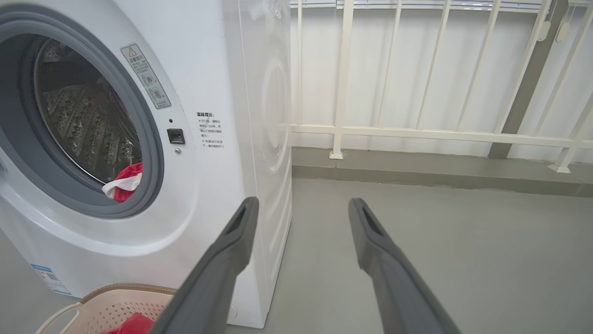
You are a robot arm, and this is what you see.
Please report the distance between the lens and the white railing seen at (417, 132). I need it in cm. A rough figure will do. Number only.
124
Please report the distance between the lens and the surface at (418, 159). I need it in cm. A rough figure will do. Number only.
134
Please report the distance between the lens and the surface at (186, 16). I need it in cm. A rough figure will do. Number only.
25
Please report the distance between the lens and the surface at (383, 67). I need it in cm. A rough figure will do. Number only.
122
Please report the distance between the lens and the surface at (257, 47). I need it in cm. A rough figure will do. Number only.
36
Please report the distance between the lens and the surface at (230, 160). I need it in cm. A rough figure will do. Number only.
33
